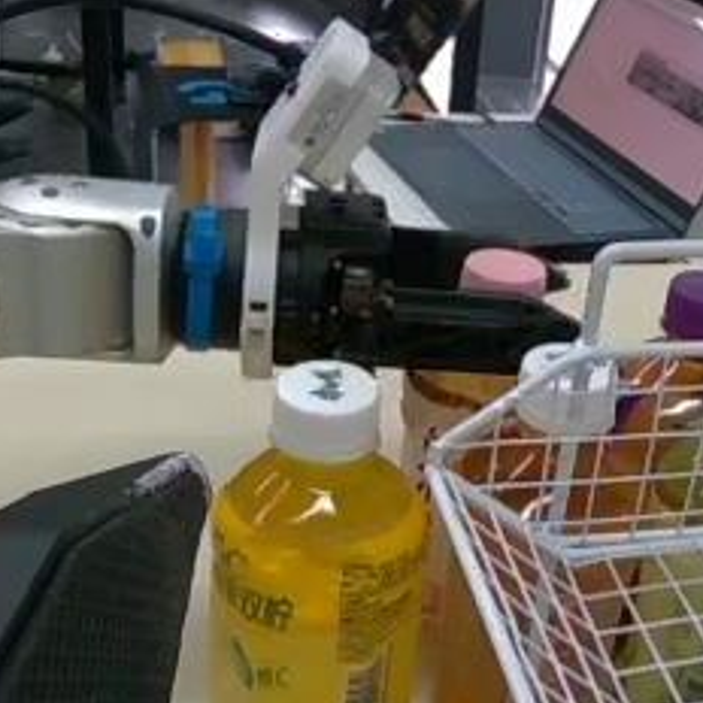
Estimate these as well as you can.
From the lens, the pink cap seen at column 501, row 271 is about 40 cm away.
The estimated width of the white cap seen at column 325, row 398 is 3 cm.
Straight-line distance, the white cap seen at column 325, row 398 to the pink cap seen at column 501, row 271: 10 cm.
